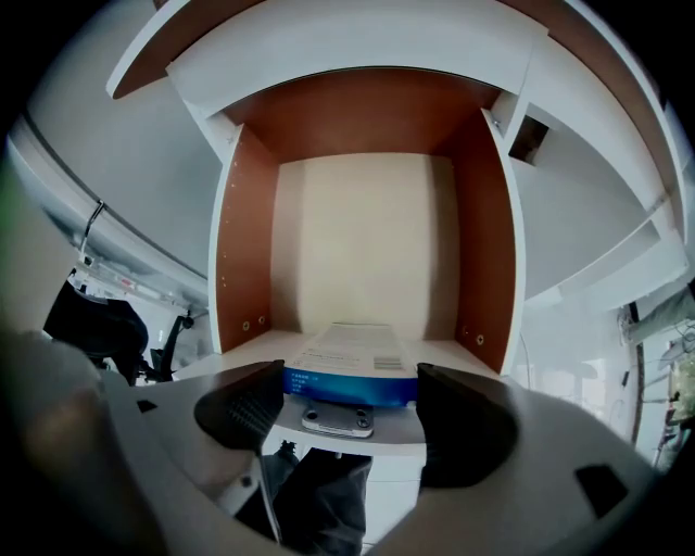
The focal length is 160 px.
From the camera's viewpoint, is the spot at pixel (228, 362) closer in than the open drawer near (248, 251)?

Yes

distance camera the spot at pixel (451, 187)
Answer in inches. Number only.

7.9

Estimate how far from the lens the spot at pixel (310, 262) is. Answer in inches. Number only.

9.2

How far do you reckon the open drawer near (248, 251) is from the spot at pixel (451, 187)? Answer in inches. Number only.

11.7

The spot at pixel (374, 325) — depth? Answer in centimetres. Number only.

22.4

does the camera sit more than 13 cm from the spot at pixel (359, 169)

Yes

